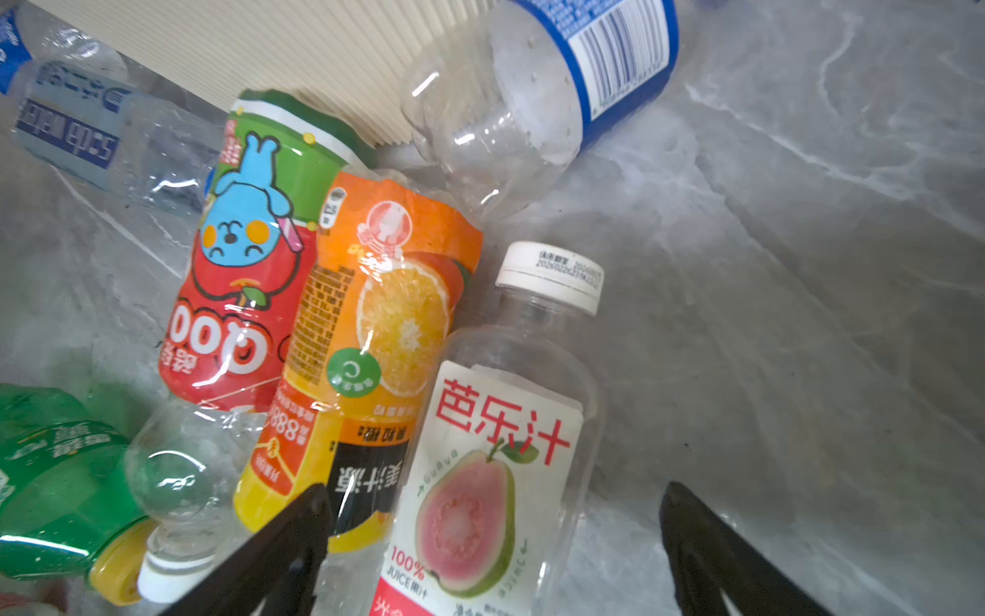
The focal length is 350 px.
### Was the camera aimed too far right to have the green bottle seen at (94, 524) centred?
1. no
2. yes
2.

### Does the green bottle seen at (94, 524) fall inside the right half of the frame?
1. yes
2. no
2.

